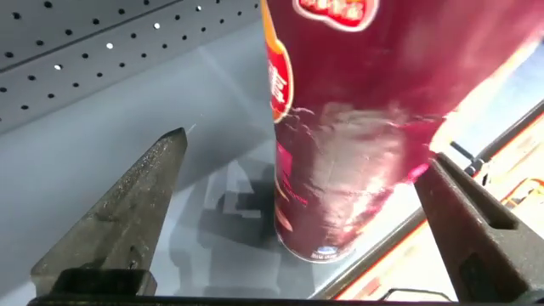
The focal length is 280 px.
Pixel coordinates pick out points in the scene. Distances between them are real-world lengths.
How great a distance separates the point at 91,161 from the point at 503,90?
37.3 cm

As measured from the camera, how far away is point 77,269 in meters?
0.066

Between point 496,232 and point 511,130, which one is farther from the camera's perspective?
point 511,130

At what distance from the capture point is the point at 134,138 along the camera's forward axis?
249 mm

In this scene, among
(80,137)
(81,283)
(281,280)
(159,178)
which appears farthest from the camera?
(80,137)

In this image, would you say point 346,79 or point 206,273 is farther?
point 206,273

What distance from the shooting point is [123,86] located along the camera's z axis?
278 mm

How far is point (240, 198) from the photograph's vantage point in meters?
0.220

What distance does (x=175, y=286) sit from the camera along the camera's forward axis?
0.188m

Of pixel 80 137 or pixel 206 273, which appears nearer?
pixel 206 273

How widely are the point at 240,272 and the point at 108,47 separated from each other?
234mm

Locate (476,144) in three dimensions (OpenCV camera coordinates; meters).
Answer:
(0.165, -0.010, 0.221)

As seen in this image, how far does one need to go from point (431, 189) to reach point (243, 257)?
0.136 m

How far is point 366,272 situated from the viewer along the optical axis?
186 millimetres

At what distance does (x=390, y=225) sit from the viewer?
205 millimetres

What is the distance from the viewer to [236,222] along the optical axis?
210mm

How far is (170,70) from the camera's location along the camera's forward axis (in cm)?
28.8

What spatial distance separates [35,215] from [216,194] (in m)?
0.139

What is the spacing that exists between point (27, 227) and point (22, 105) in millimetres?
115

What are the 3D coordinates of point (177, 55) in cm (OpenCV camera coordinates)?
(-9.9, -10.8, 29.7)

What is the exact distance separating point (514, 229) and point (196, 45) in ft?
1.004

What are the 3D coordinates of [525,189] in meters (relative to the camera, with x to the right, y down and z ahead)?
(0.202, 0.026, 0.218)

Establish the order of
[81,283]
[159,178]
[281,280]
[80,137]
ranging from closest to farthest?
[81,283], [159,178], [281,280], [80,137]
